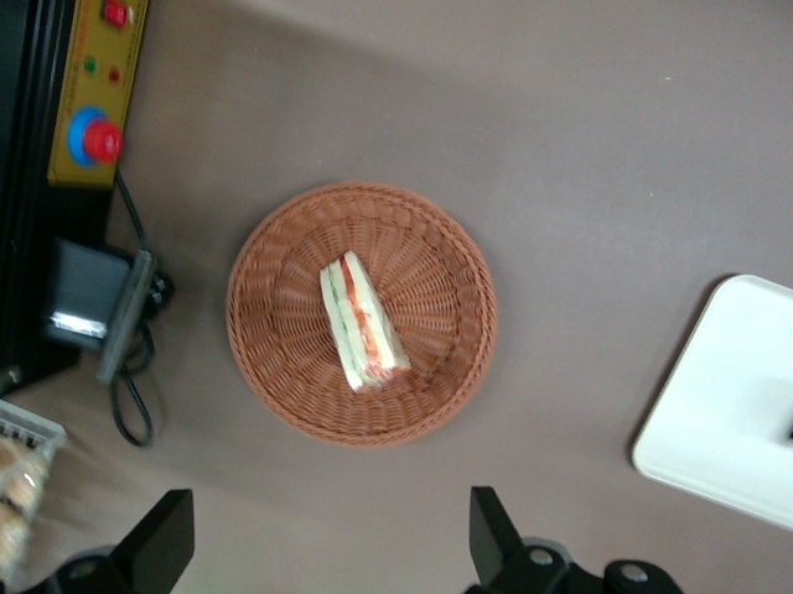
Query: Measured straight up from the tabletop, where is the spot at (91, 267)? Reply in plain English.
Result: It's 0.06 m up.
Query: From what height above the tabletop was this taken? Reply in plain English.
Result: The camera is at 0.56 m.
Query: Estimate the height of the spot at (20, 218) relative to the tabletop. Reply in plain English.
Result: Its height is 0.13 m.
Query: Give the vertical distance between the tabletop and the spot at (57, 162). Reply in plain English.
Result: It's 0.10 m up.
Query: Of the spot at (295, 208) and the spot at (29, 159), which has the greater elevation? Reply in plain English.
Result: The spot at (29, 159) is higher.
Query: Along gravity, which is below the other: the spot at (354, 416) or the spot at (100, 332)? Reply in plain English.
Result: The spot at (354, 416) is lower.
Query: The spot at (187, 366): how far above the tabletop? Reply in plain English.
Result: It's 0.00 m up.
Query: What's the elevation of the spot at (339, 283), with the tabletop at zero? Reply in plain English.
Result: It's 0.06 m up.
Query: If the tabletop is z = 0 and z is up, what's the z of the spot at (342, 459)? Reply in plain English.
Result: It's 0.00 m up.
